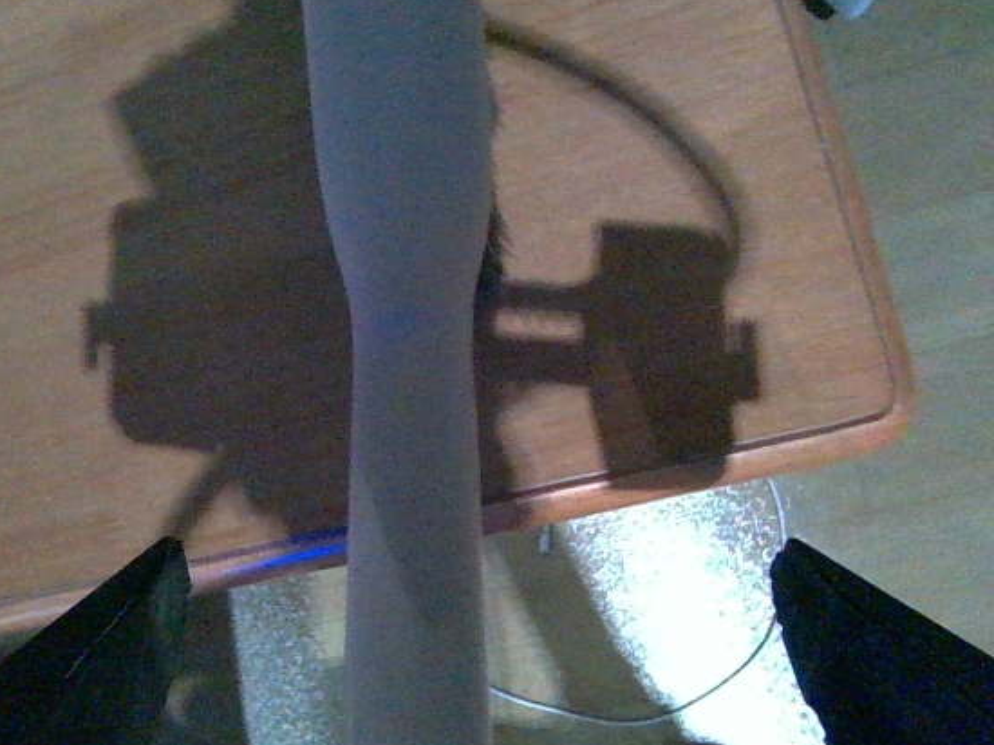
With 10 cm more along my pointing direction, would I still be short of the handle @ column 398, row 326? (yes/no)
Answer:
no
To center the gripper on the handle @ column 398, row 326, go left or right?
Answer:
left
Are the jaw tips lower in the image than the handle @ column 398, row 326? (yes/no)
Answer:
yes
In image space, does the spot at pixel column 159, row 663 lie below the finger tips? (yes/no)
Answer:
yes
